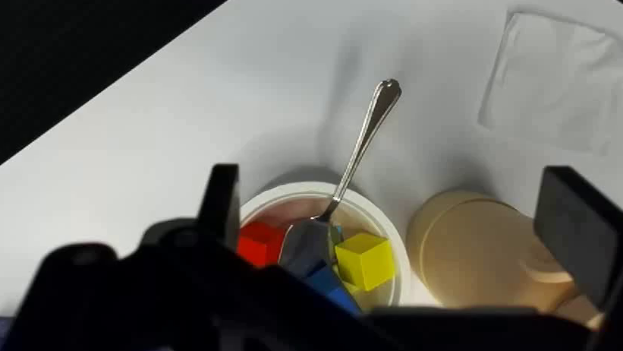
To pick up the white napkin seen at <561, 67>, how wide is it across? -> about 10.1 centimetres
